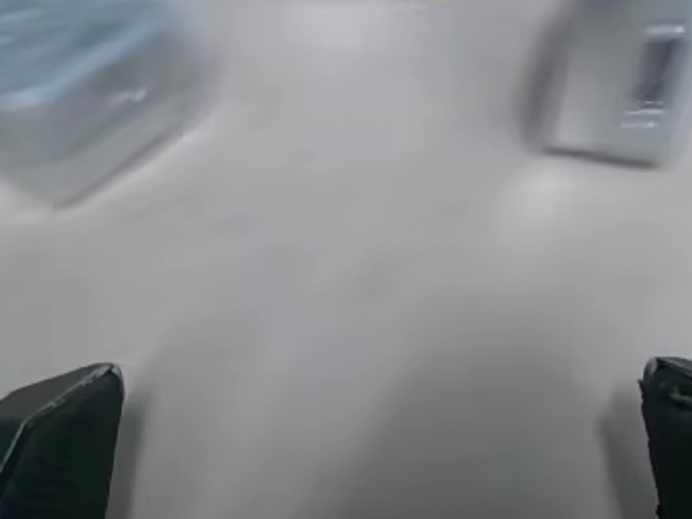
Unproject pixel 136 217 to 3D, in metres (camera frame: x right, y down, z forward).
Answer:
(-0.038, -0.008, 0.145)

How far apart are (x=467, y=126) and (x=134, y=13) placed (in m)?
0.07

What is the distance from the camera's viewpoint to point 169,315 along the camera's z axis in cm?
12.6

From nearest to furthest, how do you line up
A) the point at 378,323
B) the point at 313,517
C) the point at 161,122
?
the point at 313,517, the point at 378,323, the point at 161,122

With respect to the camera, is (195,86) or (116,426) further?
(195,86)

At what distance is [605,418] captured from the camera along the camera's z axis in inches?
4.40

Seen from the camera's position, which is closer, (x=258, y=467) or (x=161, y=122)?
(x=258, y=467)

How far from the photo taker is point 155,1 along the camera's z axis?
153 millimetres

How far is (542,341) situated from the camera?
0.400 ft

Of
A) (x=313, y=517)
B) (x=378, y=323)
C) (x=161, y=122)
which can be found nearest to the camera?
(x=313, y=517)

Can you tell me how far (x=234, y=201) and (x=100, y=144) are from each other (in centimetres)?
2.6

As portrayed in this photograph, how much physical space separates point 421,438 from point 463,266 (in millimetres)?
35

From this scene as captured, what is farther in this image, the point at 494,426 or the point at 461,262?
the point at 461,262

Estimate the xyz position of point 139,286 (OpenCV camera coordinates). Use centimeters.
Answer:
(-3.4, 0.4, 13.1)

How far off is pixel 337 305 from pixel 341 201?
26mm

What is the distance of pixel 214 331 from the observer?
0.12 m

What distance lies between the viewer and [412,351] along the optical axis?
0.395ft

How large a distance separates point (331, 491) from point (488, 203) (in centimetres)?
6.5

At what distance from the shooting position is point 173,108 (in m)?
0.16

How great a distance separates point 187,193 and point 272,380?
0.05 m

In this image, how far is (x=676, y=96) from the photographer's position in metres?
0.15

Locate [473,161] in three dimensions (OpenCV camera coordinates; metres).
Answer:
(0.024, -0.019, 0.156)

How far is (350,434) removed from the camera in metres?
0.11
